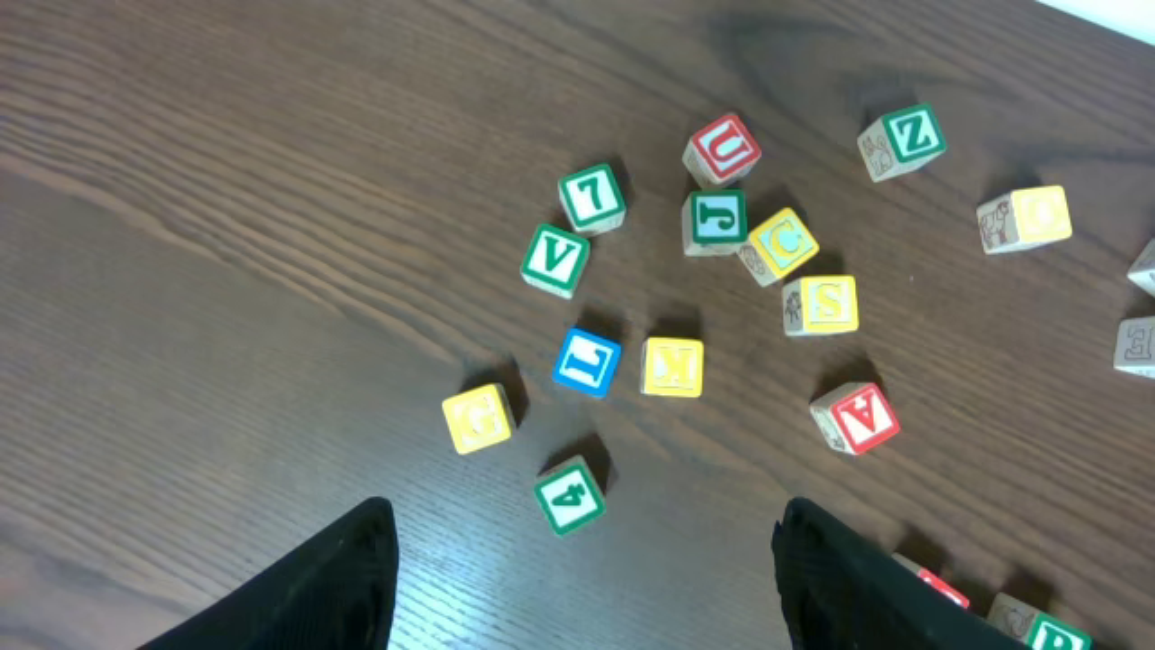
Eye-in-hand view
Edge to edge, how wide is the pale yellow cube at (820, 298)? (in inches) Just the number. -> 1.5
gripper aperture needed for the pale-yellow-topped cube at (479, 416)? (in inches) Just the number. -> 1.3
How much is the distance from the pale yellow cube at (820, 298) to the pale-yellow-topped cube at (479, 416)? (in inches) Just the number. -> 7.6
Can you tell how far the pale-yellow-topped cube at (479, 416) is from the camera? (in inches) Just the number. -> 12.2
